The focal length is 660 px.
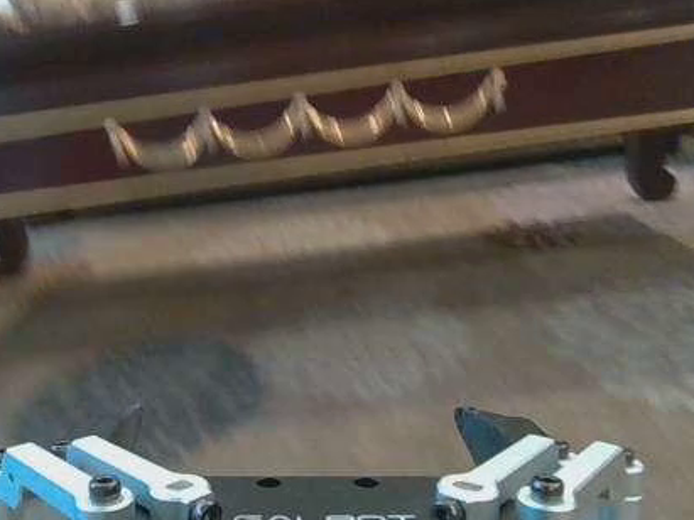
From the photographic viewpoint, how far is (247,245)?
157.6 centimetres

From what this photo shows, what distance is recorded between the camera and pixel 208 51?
0.724m

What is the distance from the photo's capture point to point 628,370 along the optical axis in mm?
883

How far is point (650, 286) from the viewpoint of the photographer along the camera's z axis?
3.693ft

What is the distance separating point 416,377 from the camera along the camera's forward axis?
0.913 m

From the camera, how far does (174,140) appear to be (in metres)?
0.759

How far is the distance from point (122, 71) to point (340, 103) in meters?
0.249

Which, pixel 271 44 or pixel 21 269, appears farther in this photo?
pixel 21 269

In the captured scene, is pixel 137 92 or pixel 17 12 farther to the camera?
pixel 17 12

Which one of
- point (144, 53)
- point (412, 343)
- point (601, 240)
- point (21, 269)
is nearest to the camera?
point (144, 53)

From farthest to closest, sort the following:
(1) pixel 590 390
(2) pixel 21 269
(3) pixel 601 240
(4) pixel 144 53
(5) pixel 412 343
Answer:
(2) pixel 21 269, (3) pixel 601 240, (5) pixel 412 343, (1) pixel 590 390, (4) pixel 144 53

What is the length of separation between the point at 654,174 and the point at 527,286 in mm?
591

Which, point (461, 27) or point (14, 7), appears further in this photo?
point (14, 7)

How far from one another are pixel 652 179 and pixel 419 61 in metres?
1.015

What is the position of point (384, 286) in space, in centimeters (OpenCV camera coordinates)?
(6.6, 4.9, 124.7)

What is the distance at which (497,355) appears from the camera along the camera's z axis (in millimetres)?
952

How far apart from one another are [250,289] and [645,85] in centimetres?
77.8

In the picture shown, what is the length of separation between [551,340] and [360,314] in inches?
12.08

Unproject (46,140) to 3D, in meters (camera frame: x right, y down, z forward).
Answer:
(-0.354, -0.141, 0.744)

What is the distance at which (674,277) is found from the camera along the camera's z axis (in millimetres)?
1154

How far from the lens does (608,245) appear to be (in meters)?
1.327

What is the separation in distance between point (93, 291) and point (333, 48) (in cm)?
88.7

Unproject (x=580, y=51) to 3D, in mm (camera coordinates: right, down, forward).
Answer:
(253, -228, 758)
